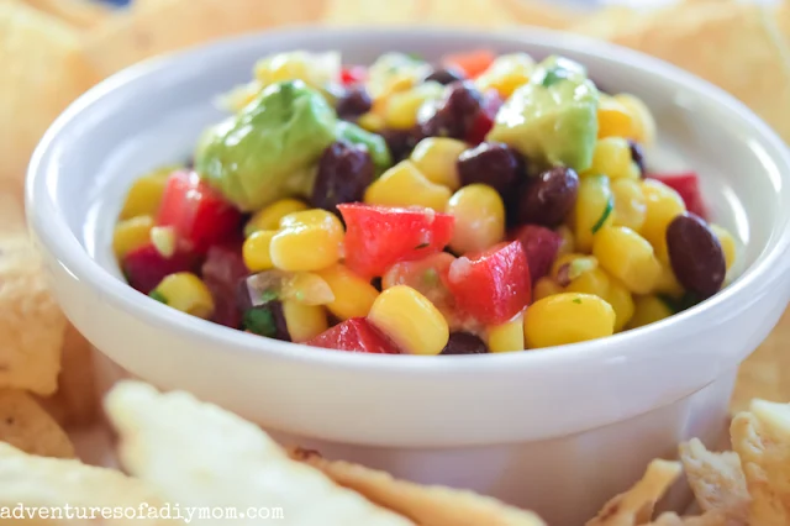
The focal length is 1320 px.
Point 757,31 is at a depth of 8.4 inches.
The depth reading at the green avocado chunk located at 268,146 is 6.8 inches.
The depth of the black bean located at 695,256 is 6.6 inches.
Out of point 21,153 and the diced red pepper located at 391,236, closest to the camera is the diced red pepper located at 391,236.
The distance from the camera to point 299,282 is 6.5 inches.
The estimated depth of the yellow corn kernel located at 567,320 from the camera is 6.2 inches.
